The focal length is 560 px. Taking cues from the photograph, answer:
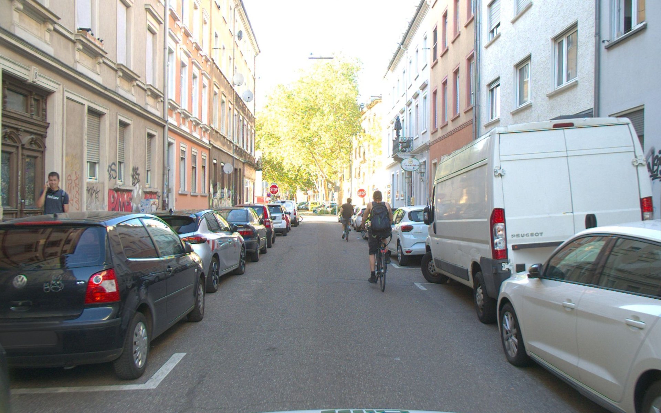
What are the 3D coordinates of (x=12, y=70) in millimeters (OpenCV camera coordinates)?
(-6157, -2418, 10586)

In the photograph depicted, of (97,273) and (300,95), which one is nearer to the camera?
(97,273)

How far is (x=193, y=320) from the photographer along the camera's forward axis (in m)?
7.32

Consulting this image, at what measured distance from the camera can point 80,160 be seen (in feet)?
44.8

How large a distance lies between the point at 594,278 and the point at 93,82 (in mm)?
13111

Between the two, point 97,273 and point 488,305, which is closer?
point 97,273

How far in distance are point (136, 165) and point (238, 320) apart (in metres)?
11.9

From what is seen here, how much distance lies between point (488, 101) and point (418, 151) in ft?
44.8

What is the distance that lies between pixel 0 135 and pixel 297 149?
6618 centimetres

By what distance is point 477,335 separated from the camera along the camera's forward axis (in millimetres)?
6923

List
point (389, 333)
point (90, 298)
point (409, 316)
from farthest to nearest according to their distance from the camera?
point (409, 316)
point (389, 333)
point (90, 298)

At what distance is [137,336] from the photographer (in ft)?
16.2

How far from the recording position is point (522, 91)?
1728 cm

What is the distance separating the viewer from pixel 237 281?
11429 mm

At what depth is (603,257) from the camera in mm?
4194

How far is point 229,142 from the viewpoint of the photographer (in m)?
36.0

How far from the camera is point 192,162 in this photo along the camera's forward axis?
25.8 metres

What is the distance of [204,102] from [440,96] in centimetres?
1215

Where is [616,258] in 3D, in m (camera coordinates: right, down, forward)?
(1.99, 0.38, 3.95)

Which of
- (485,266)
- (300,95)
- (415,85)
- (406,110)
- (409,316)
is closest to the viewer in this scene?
(485,266)

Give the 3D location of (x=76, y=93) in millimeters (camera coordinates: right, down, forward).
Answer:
(-6218, -2516, 13322)

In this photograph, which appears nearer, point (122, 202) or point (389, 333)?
point (389, 333)

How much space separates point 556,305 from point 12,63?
1047cm
